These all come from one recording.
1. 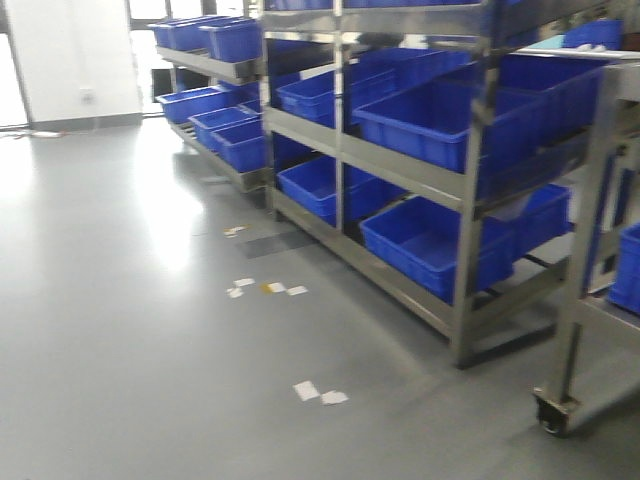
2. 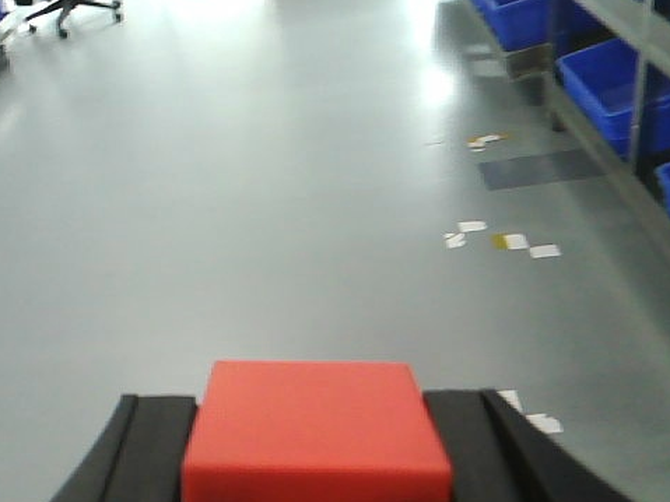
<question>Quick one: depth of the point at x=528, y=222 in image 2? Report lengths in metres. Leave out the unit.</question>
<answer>1.88</answer>
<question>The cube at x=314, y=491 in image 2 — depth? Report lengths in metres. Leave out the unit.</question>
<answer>0.09</answer>
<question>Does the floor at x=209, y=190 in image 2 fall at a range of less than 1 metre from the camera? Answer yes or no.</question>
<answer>no</answer>
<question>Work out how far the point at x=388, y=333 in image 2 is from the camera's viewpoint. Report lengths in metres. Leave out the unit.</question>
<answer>1.60</answer>
